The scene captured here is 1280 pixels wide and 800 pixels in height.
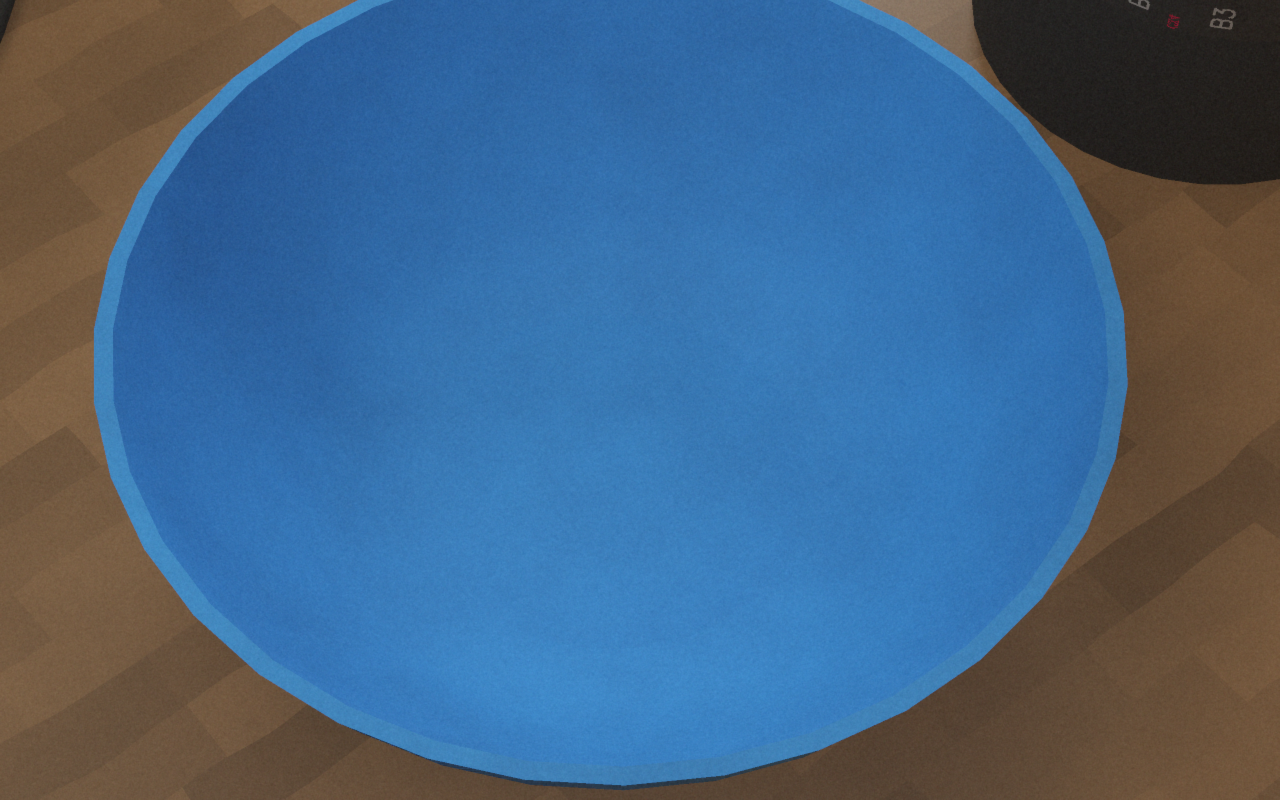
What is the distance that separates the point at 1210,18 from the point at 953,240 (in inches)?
2.41

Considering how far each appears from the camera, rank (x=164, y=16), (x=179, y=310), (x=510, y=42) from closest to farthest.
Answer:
1. (x=179, y=310)
2. (x=510, y=42)
3. (x=164, y=16)

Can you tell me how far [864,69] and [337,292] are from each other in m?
0.101

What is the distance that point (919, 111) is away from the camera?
0.470m

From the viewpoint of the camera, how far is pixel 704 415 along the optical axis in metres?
0.476

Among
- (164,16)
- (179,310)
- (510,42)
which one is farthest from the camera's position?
(164,16)

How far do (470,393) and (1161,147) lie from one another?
13.9 centimetres

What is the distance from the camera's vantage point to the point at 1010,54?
0.517 meters

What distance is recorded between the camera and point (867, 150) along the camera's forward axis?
47.8 centimetres

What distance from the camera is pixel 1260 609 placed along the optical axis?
18.07 inches

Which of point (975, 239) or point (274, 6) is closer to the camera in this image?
point (975, 239)

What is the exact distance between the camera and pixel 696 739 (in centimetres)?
42.3

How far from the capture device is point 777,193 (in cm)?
48.7

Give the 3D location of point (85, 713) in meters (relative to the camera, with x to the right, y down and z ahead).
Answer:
(-0.091, 0.052, 0.445)

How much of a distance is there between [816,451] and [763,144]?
2.27 inches

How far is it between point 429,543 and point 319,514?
1.9 centimetres

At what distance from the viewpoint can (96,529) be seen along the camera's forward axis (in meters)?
0.466

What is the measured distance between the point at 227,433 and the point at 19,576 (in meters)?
0.046

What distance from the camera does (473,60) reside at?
482mm

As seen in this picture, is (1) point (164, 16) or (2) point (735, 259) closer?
(2) point (735, 259)

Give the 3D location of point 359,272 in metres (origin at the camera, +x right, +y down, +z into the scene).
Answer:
(-0.050, -0.023, 0.479)

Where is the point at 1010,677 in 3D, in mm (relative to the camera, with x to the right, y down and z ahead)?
(62, 46, 451)
